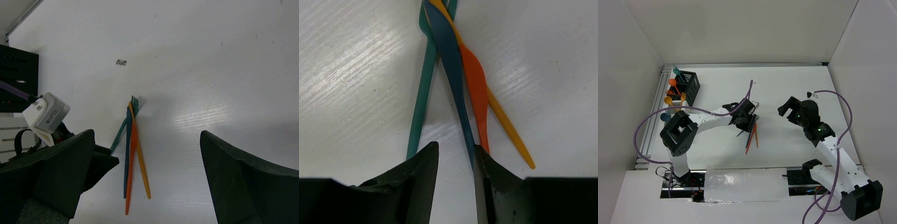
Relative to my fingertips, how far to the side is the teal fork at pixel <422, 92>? 1.0 inches to the left
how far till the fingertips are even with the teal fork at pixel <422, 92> Roughly 1.3 inches
